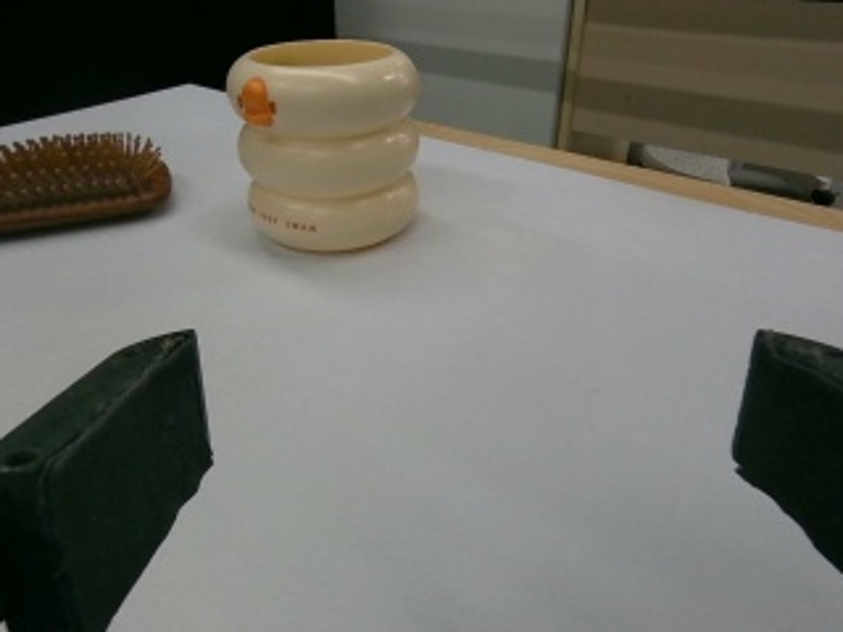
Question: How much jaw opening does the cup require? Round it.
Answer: 10 cm

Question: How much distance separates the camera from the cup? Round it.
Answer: 29 cm

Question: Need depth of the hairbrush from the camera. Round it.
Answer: 36 cm

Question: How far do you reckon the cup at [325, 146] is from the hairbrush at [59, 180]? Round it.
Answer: 19 cm

